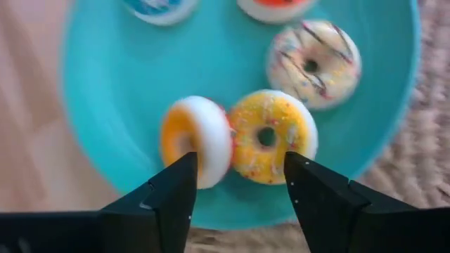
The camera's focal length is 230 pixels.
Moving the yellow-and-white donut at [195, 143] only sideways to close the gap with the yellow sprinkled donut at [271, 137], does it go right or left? right
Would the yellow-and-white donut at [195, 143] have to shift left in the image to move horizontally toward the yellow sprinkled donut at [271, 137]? no
